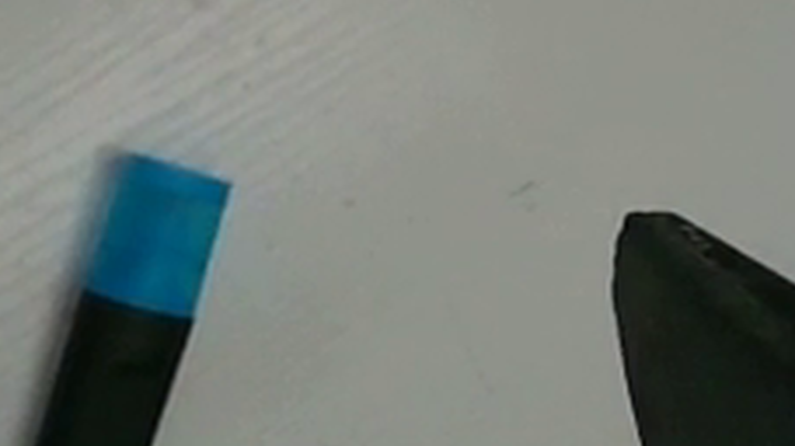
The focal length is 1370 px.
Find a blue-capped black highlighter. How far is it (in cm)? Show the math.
Position in the image: (109, 388)
Endpoints: (54, 380), (162, 410)
Apparent size = sqrt((162 - 54)**2 + (410 - 380)**2) = 112 px
Physical size ~ 2.5 cm
Depth = focal length * physical size / apparent size = 1370 * 2.5 / 112 = 30.6 cm
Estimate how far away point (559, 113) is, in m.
0.371
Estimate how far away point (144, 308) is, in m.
0.298
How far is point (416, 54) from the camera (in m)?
0.348
